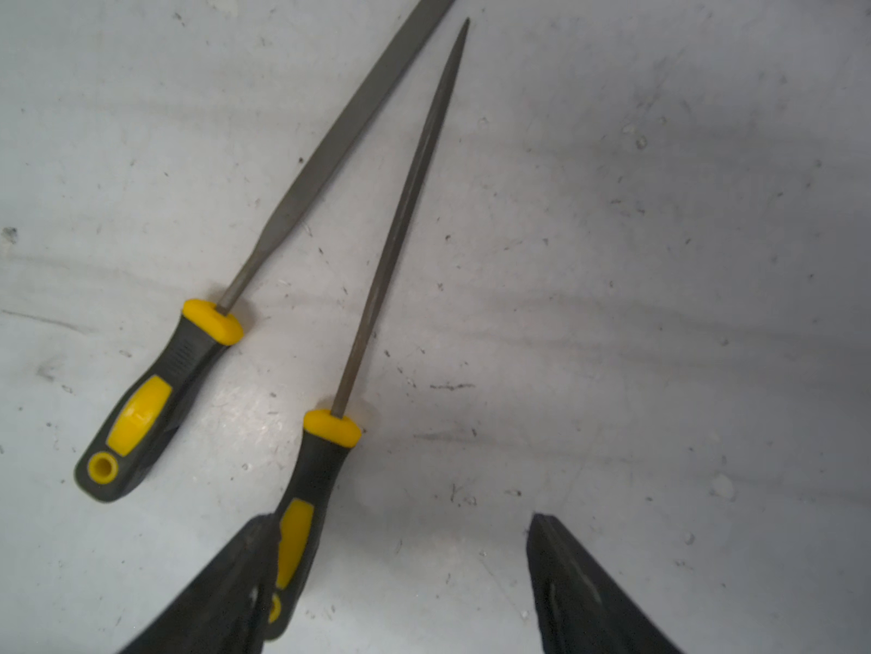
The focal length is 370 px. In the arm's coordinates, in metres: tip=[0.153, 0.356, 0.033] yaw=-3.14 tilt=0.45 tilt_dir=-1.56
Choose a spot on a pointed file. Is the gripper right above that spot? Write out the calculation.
Pointed file: pixel (320, 470)
Spot straight below the gripper: (407, 499)
Gap right in the image ≈ -0.025 m
Gap up in the image ≈ 0.013 m
Image right, in the arm's axes = (cos(yaw), sin(yaw)) = (cos(-3.14), sin(-3.14)) = (-1.000, -0.002)
Image up, in the arm's axes = (-sin(yaw), cos(yaw)) = (0.002, -1.000)
Move = gap right × image right + gap up × image up = -0.025 × (-1.000, -0.002) + 0.013 × (0.002, -1.000) = (0.025, -0.013) m
Goal = tip + move = (0.153, 0.356) + (0.025, -0.013) = (0.178, 0.343) m
Length of the move = √(0.025² + (-0.013)²) = 0.028 m
Lined up (within 0.02 m)? 0.028 ≥ 0.02, so no
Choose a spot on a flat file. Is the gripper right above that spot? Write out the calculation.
Flat file: pixel (149, 408)
Spot straight below the gripper: (407, 499)
Gap right in the image ≈ -0.072 m
Gap up in the image ≈ 0.029 m
Image right, in the arm's axes = (cos(yaw), sin(yaw)) = (cos(-3.14), sin(-3.14)) = (-1.000, -0.002)
Image up, in the arm's axes = (-sin(yaw), cos(yaw)) = (0.002, -1.000)
Move = gap right × image right + gap up × image up = -0.072 × (-1.000, -0.002) + 0.029 × (0.002, -1.000) = (0.072, -0.029) m
Goal = tip + move = (0.153, 0.356) + (0.072, -0.029) = (0.225, 0.327) m
Length of the move = √(0.072² + (-0.029)²) = 0.078 m
Lined up (within 0.02 m)? 0.078 ≥ 0.02, so no
